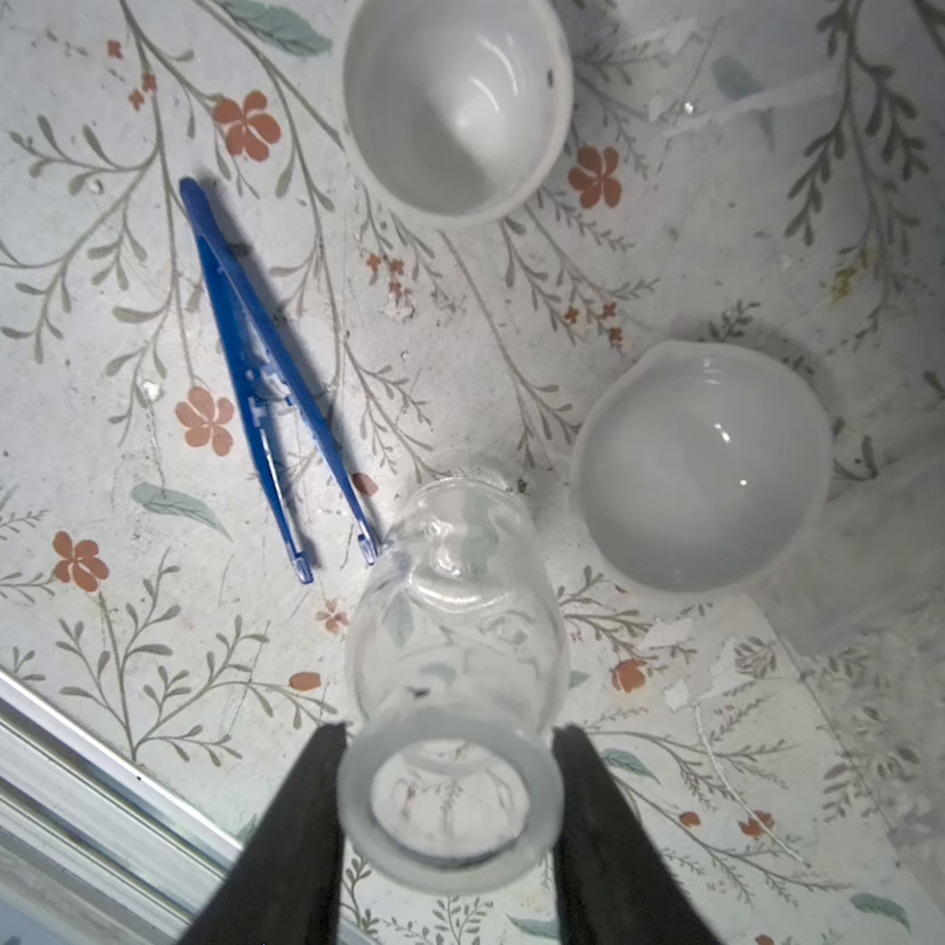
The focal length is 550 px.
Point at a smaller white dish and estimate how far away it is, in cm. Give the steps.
Pixel: (704, 441)
Endpoints: (609, 388), (787, 549)
Size in pixels = sqrt((787 - 609)**2 + (549 - 388)**2) = 240 px
Physical size ~ 6.5 cm
Distance = focal length * physical size / size in pixels = 550 * 6.5 / 240 = 14.9 cm
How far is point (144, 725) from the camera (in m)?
0.19
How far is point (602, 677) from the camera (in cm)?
18.3
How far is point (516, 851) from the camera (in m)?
0.07
